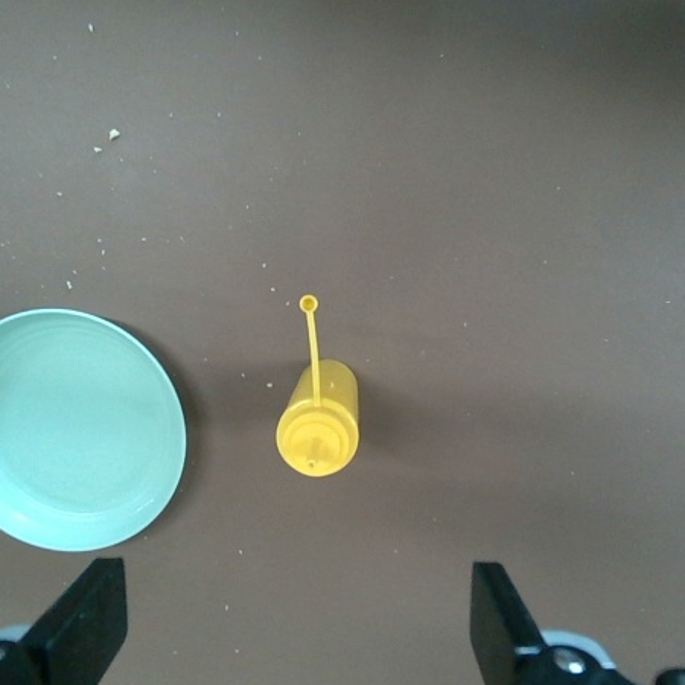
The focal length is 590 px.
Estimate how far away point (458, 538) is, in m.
0.50
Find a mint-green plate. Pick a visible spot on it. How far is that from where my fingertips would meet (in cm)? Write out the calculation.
Where the fingertips would meet: at (304, 574), depth ≈ 16.4 cm
Mint-green plate: at (63, 433), depth ≈ 48.5 cm
Forward = object depth - fingertip depth = 48.5 - 16.4 = 32.1 cm
Right of the fingertips ≈ -22.1 cm
Down from the fingertips ≈ 0.0 cm
Distance = √(forward² + right² + down²) = √(32.1² + (-22.1)² + 0.0²) = 39.0 cm
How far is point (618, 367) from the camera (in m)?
0.47
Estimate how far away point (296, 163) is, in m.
0.45
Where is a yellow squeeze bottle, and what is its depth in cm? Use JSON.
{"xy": [317, 434], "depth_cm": 33.3}
